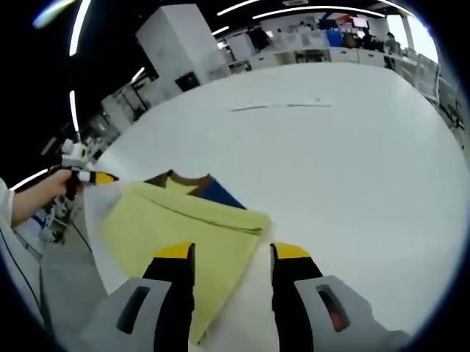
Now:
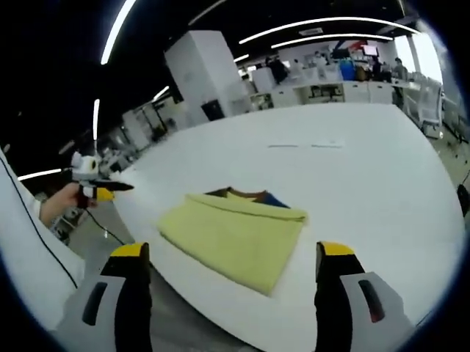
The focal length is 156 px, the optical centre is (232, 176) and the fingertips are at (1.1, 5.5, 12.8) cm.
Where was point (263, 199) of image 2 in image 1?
[204, 187]
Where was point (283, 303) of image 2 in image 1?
out of view
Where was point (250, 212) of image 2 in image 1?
[182, 211]
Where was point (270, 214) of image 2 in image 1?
[203, 217]
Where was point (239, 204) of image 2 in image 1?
[173, 198]
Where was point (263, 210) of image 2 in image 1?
[197, 210]
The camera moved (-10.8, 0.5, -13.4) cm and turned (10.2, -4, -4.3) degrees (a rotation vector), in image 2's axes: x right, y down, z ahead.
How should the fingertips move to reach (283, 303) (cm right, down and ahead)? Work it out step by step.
Same point in image 1: out of view, so can't triangulate
Depth by eye ≈ 17.0 cm
Right of the camera ≈ 7.9 cm
Down from the camera ≈ 19.6 cm
Offset = (right, down, depth) - fingertips = (7.9, 19.6, 17.0) - (1.1, 5.5, 12.8) = (6.8, 14.1, 4.2) cm
Between the fingers? no
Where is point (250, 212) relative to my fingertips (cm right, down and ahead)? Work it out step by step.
Same point in image 1: (182, 211)
Lens distortion: small
Corrected for the turn = (182, 211) rotated by (-10.2, 4, 4.3) degrees = (188, 237)
Shift in x = 188 - 250 = -62 px
Pixels from centre = 188 - 232 = -44 px
Depth = (focal length × move right - pixels from centre × move ahead) / shift = (156 × (-10.8) - (-44) × (-13.4)) / (-62) = (-1684.8 - 589.6) / (-62) = -2274.4 / (-62) = 36.7 cm
Right of the camera = (x - centre x) × depth / focal length = (250 - 232) × 36.7 / 156 = 4.2 cm
Down from the camera = (y - centre y) × depth / focal length = (212 - 176) × 36.7 / 156 = 8.5 cm
Offset = (right, down, depth) - fingertips = (4.2, 8.5, 36.7) - (1.1, 5.5, 12.8) = (3.1, 3.0, 23.9) cm
Between the fingers? no
